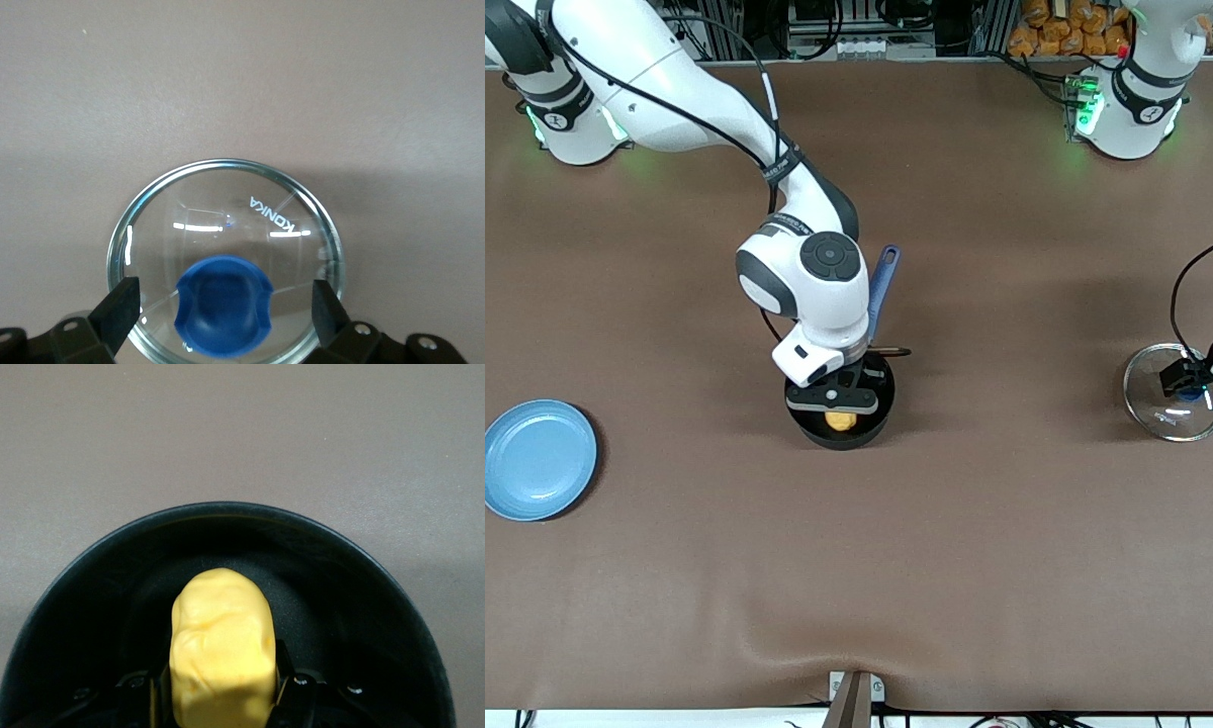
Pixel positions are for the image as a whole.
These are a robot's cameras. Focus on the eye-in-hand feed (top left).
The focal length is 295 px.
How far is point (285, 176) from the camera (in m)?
0.213
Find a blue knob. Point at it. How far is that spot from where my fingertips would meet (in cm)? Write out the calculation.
Where the fingertips would meet: pixel (226, 296), depth ≈ 16.4 cm
Blue knob: pixel (224, 303), depth ≈ 16.8 cm
Forward = object depth - fingertip depth = 16.8 - 16.4 = 0.4 cm
Right of the fingertips ≈ -0.2 cm
Down from the fingertips ≈ 0.5 cm
Straight-line distance = √(forward² + right² + down²) = √(0.4² + (-0.2)² + 0.5²) = 0.7 cm
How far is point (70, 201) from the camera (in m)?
0.212
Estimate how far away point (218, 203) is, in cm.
21.5
